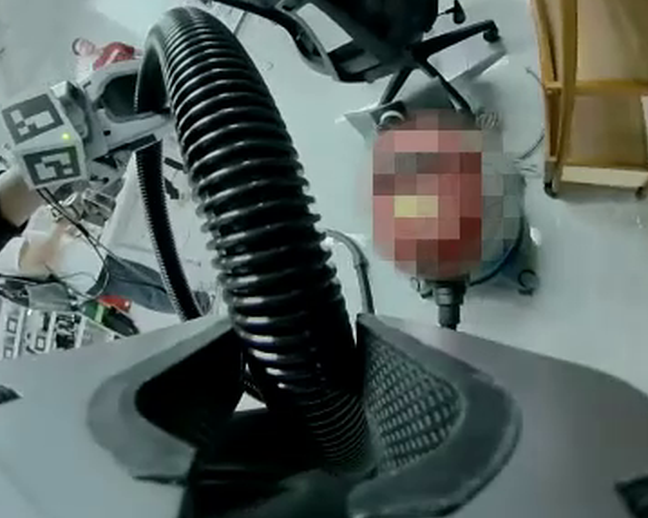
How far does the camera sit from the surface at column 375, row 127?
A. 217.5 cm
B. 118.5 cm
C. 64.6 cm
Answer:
C
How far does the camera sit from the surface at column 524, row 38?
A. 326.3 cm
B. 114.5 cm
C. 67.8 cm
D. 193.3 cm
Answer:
C
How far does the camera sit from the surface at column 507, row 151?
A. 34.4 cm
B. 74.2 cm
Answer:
B
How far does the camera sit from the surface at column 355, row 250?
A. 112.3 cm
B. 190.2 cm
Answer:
A
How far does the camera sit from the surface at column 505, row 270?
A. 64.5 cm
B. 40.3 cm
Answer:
A
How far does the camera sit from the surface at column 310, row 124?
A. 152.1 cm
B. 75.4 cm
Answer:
A
